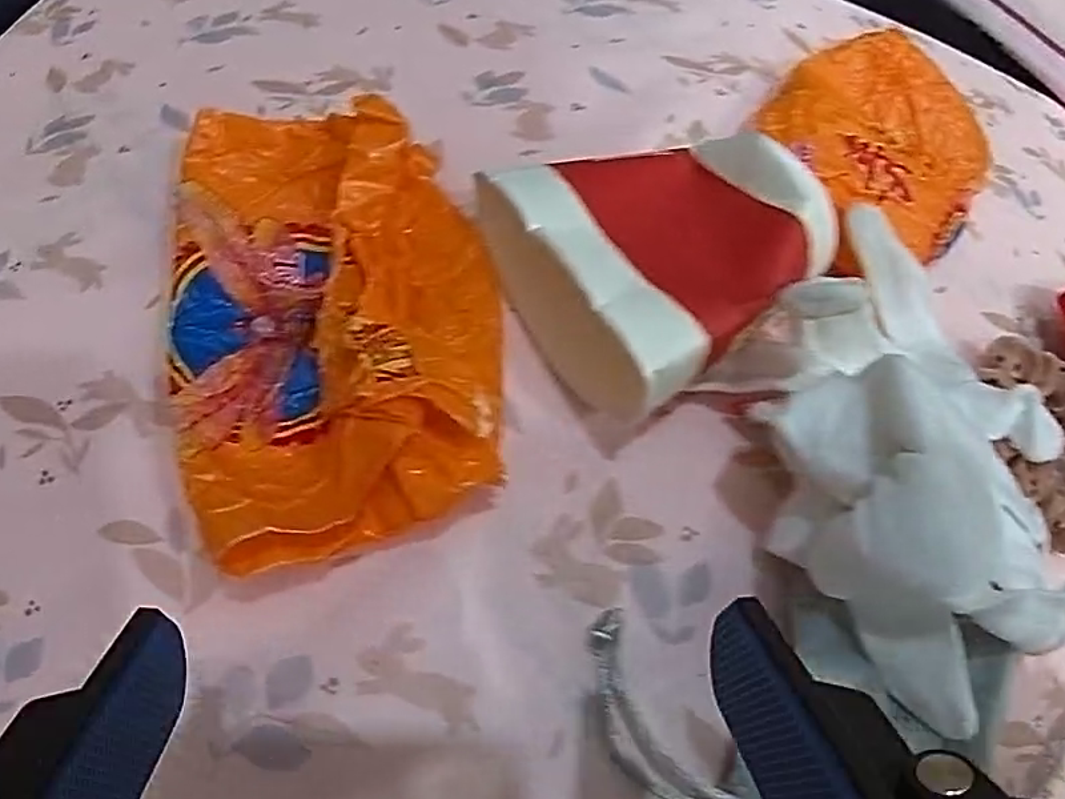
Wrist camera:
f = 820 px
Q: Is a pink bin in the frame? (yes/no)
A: No
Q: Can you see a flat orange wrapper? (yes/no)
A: Yes
